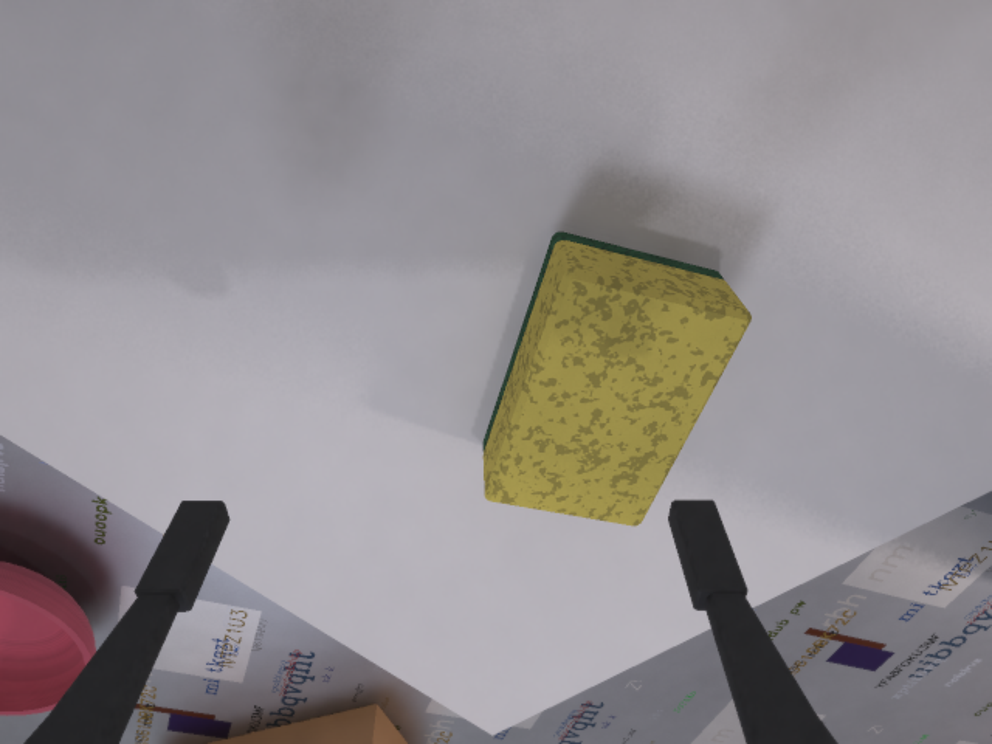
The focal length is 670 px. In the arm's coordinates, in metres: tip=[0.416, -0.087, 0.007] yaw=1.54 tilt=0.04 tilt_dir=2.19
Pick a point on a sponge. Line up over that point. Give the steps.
Sponge: at (606, 378)
Spot straight below the gripper: (453, 335)
Error right in the picture ≈ 0.047 m
Error up in the picture ≈ 0.001 m
Picture right, in the arm's axes = (cos(yaw), sin(yaw)) = (cos(1.54), sin(1.54)) = (0.031, 1.000)
Picture up, in the arm's axes = (-sin(yaw), cos(yaw)) = (-1.000, 0.031)
Move = error right · picture right + error up · picture up = 0.047 · (0.031, 1.000) + 0.001 · (-1.000, 0.031) = (0.000, 0.047) m
New position = tip + move = (0.416, -0.087) + (0.000, 0.047) = (0.416, -0.040) m
Distance to move = √(0.000² + 0.047²) = 0.047 m
Already lined up (within 0.02 m)? 0.047 ≥ 0.02, so no
